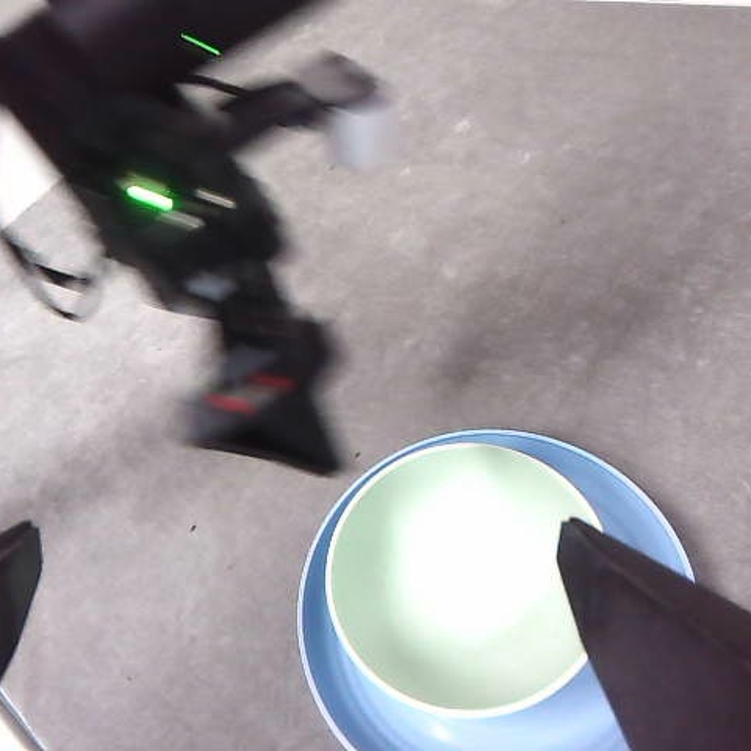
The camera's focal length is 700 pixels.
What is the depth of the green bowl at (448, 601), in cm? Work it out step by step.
Real size ≈ 13.4 cm
Edges: (444, 712), (476, 444)
Size in the image = √((476 − 444)² + (712 − 444)²) = 270 px
Distance = focal length × real size ÷ size in the image = 700 × 13.4 ÷ 270 = 34.7 cm
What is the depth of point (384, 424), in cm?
48.0
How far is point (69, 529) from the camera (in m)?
0.515
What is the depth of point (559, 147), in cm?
59.1
